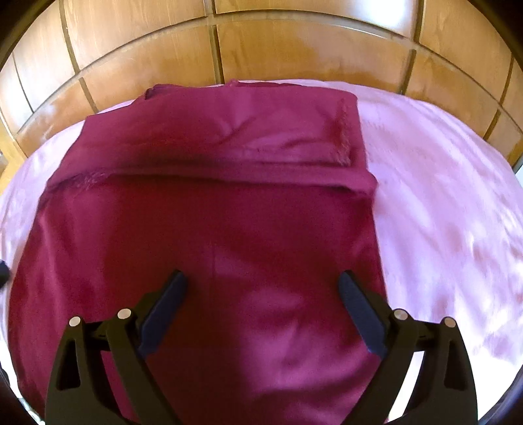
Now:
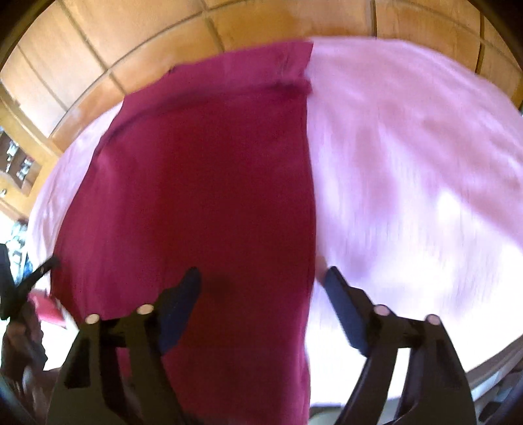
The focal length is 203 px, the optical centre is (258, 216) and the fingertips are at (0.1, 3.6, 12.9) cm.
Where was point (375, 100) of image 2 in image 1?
[440, 222]
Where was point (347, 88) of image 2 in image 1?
[406, 189]
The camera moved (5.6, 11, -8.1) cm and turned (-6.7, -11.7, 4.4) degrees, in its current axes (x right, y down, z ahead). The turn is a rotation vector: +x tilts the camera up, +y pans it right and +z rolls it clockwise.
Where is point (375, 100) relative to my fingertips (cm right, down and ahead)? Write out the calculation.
In image 1: (440, 222)
Lens distortion: too large to triangulate
Depth: about 17.3 cm
Right of the camera: about 13.1 cm
Down from the camera: about -13.0 cm
From the fingertips = (right, down, depth) - fingertips = (13.1, -13.0, 17.3) - (0.1, 3.6, 12.9) = (13.0, -16.6, 4.4) cm
Between the fingers? no
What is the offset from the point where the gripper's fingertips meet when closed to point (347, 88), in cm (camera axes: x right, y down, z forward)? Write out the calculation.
In image 1: (406, 189)
Lens distortion: too large to triangulate
Depth: about 19.0 cm
Right of the camera: about 10.6 cm
Down from the camera: about -15.3 cm
From the fingertips = (right, down, depth) - fingertips = (10.6, -15.3, 19.0) - (0.1, 3.6, 12.9) = (10.5, -18.9, 6.1) cm
Between the fingers? no
